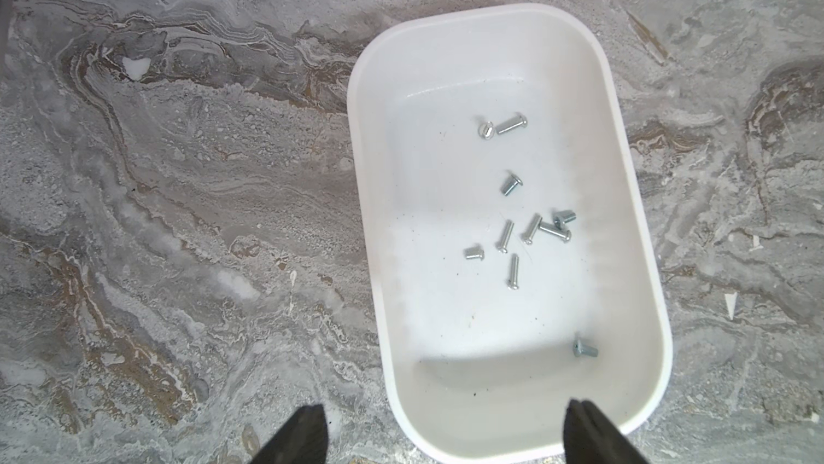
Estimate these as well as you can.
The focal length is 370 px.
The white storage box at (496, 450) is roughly 15.9 centimeters across.
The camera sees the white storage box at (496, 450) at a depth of 20.0 centimeters.
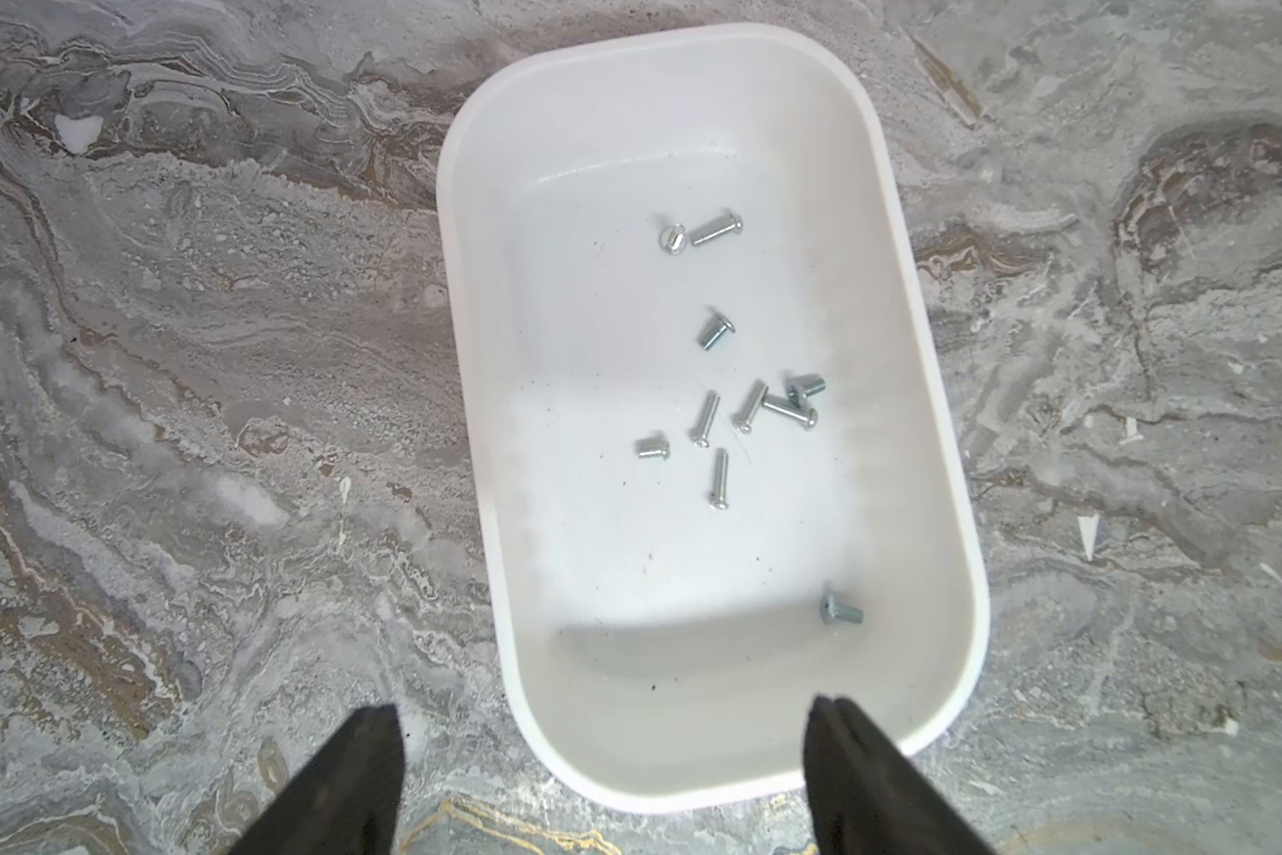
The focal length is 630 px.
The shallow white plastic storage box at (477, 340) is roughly 16.0 centimeters across.
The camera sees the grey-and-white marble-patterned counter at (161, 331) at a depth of 27.1 centimeters.
